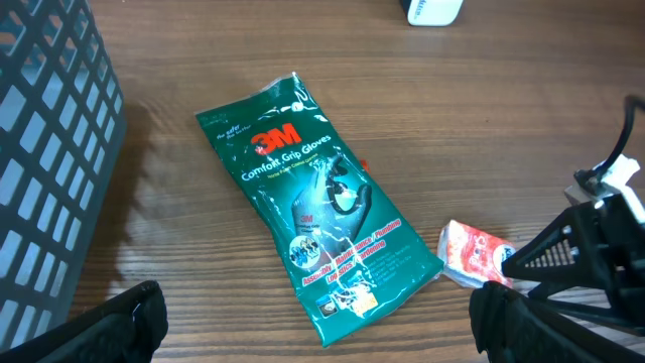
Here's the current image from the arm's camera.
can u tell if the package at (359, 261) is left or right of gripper right
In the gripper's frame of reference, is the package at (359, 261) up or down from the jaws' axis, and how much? down: 13.4 cm
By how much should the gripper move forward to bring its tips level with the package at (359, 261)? approx. 17.8 cm
